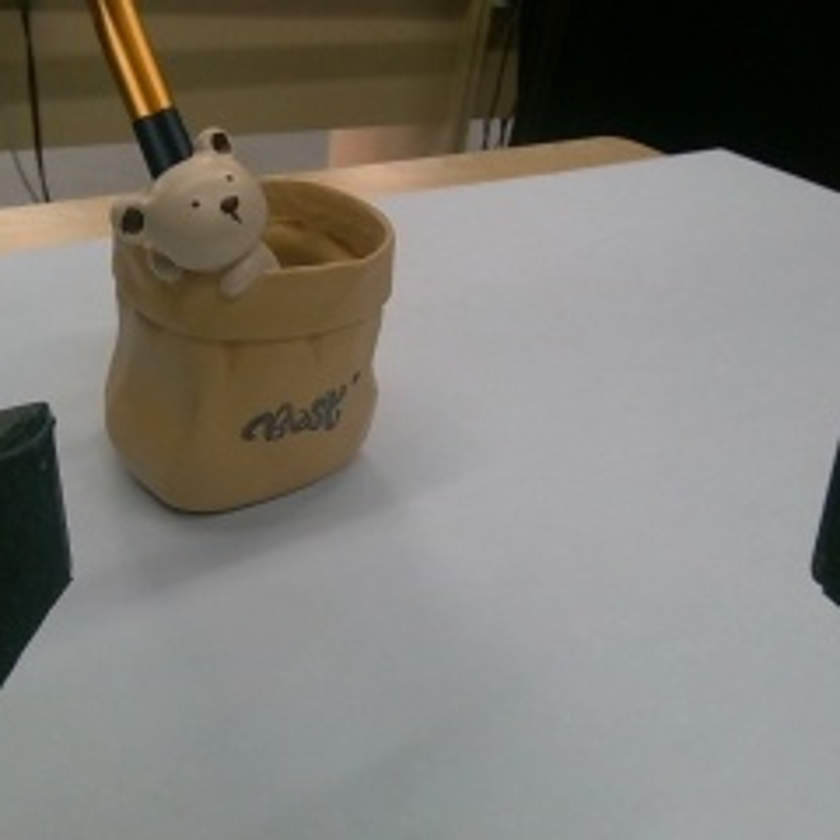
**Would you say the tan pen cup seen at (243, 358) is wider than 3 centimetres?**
yes

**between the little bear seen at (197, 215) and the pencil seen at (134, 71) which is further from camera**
the pencil

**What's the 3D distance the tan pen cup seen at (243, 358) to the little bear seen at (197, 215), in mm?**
41 millimetres

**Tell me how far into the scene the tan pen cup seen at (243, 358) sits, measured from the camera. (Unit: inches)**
7.6 inches

